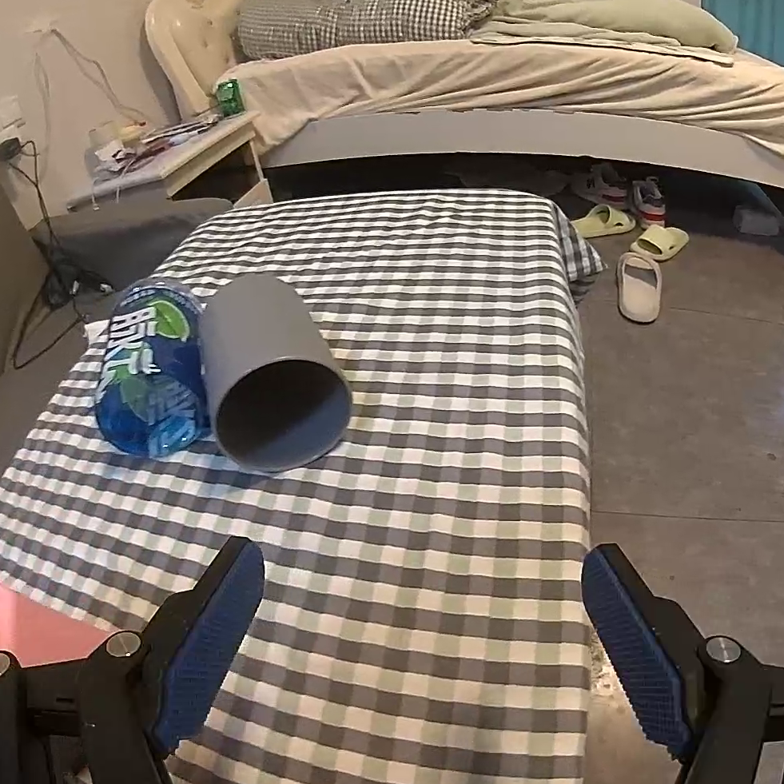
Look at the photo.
Does the grey cup have to move left or right to be centred horizontally in the picture?
right
If the gripper fingers can only open to 10 cm, is the grey cup too wide to fit between them? (Y/N)
N
